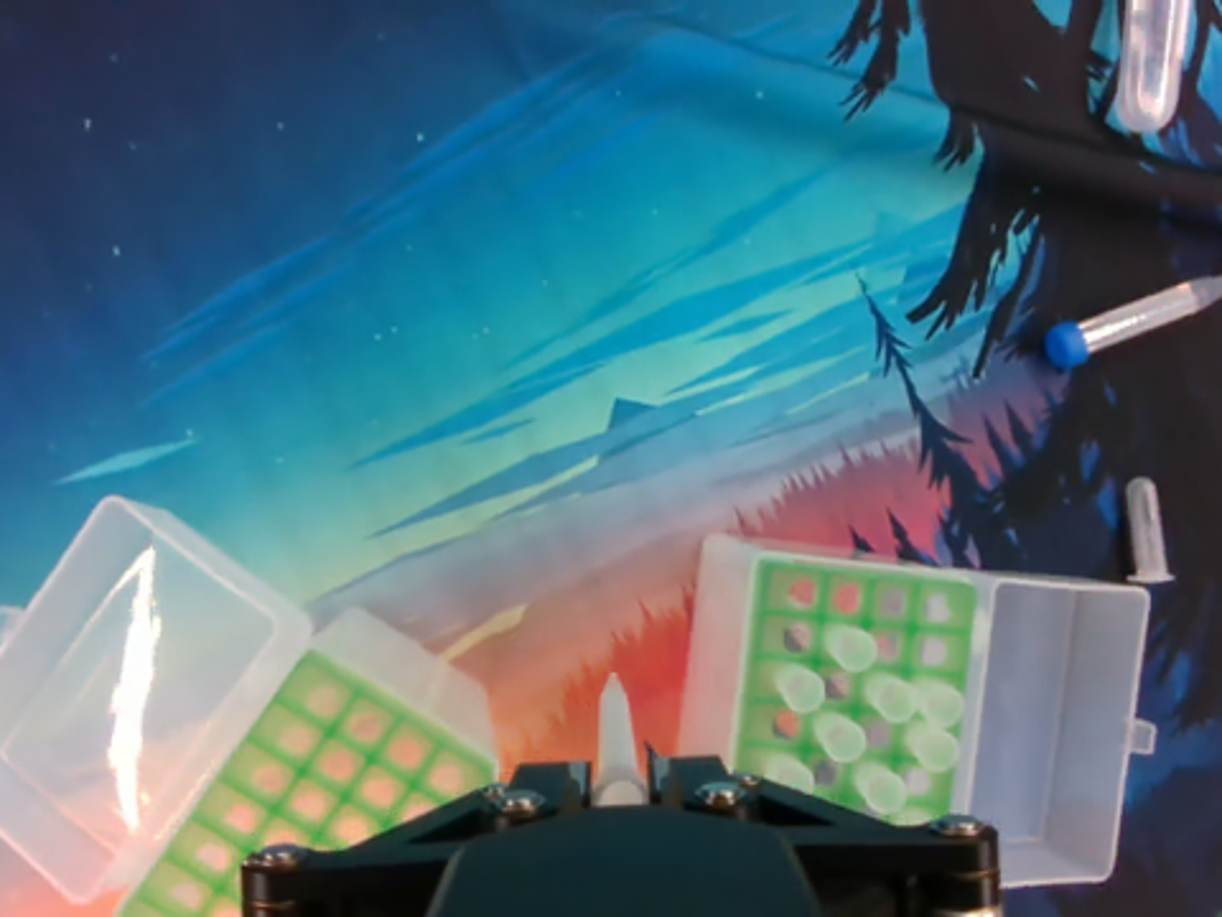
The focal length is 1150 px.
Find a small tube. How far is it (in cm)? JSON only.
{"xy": [1149, 564], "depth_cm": 58.7}
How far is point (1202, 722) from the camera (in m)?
0.604
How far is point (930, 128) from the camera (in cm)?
55.8
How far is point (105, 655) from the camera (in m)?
0.533
